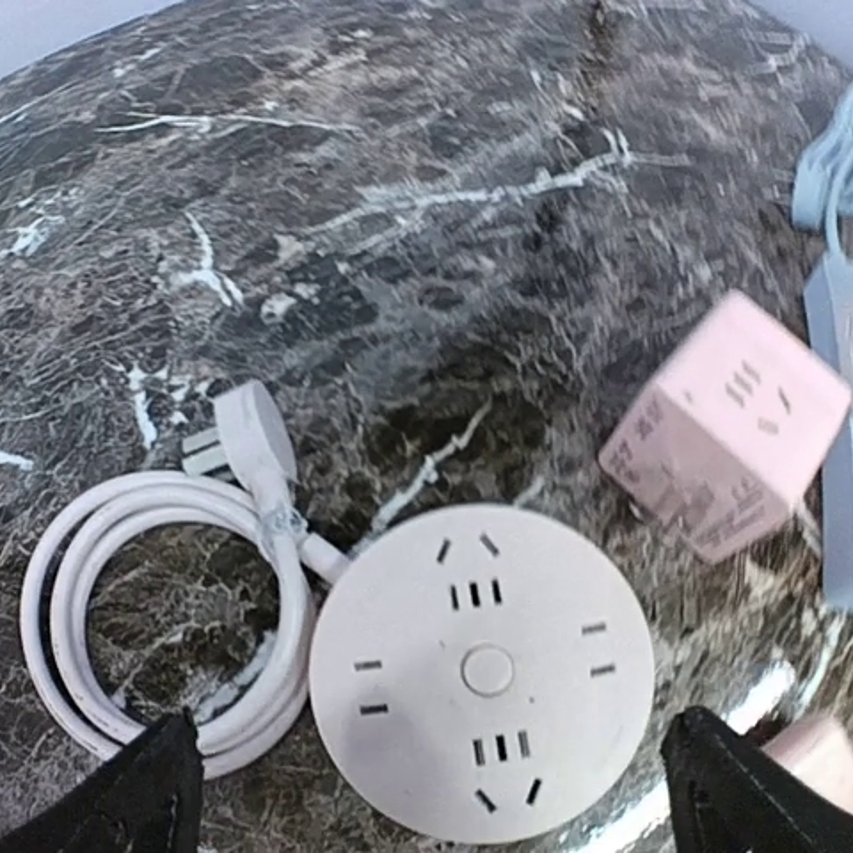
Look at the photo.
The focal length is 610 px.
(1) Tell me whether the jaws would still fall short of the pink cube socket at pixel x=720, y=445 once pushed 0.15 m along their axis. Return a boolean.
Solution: false
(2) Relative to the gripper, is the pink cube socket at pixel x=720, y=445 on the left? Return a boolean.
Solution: false
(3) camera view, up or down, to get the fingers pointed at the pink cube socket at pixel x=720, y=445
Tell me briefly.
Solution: Up, in the image.
